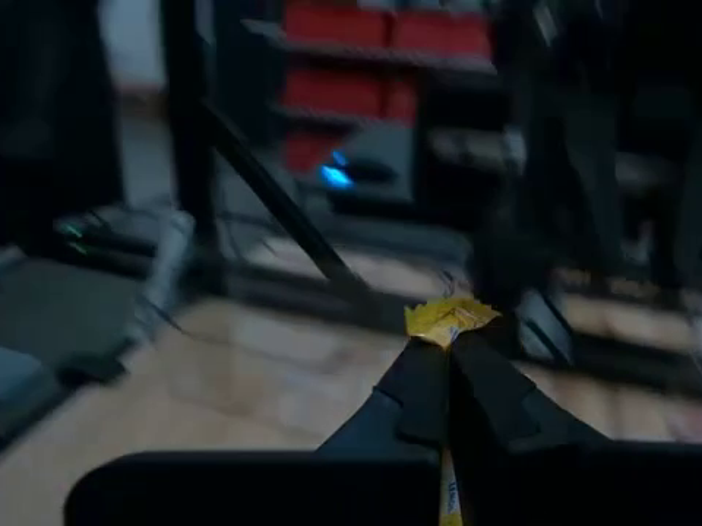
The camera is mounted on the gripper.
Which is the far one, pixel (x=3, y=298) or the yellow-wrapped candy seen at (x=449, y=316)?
Pixel (x=3, y=298)
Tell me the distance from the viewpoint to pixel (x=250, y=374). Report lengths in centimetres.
Roughly 48.3cm
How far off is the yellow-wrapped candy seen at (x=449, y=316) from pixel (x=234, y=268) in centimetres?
Roughly 56.3cm
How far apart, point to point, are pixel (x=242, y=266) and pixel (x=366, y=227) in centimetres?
Roughly 28.1cm
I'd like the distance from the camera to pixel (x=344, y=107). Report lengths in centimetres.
Roughly 255.3cm
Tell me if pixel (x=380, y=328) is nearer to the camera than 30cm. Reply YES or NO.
NO
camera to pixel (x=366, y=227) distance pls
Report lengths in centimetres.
Roughly 85.4cm
